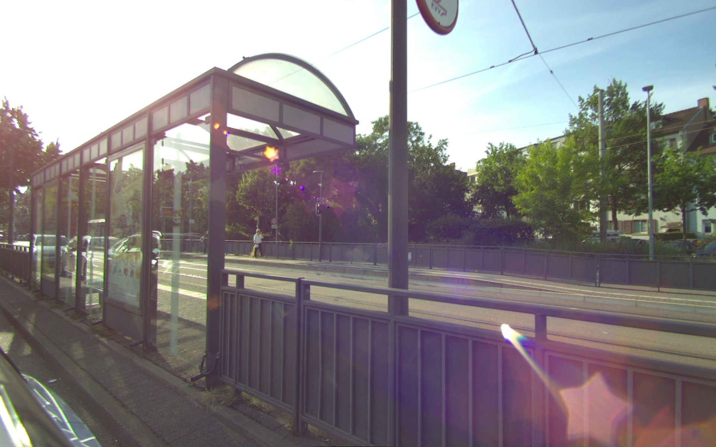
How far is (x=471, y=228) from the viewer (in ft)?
80.3

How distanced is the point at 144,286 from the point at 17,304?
2.29 metres

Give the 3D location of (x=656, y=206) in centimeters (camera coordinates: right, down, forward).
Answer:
(1632, -84, 2000)

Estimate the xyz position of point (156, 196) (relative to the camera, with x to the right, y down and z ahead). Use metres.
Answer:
(-2.09, -0.27, 3.96)

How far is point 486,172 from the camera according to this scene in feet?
103

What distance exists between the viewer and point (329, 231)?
33.3 meters

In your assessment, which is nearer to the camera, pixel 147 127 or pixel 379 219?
pixel 147 127

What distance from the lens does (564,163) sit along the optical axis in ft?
72.6

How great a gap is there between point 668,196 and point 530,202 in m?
6.90

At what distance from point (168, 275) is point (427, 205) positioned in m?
21.8

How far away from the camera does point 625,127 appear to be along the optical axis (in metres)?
34.6

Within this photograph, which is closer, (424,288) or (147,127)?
(147,127)

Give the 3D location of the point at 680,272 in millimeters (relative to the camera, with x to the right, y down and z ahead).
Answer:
(8813, 1326, 10006)

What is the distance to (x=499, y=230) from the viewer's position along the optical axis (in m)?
23.6

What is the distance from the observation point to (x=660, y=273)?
33.7 ft

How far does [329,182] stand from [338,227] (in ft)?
14.1

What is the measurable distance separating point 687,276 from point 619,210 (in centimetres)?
3184

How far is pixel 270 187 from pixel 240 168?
16474 mm

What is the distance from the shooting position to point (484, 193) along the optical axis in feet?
104

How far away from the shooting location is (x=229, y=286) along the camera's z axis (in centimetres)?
1153

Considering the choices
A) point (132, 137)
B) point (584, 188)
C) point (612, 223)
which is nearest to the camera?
point (132, 137)

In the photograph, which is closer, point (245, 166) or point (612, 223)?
point (245, 166)

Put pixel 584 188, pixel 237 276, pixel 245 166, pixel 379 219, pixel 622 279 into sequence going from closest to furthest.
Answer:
1. pixel 245 166
2. pixel 622 279
3. pixel 237 276
4. pixel 584 188
5. pixel 379 219
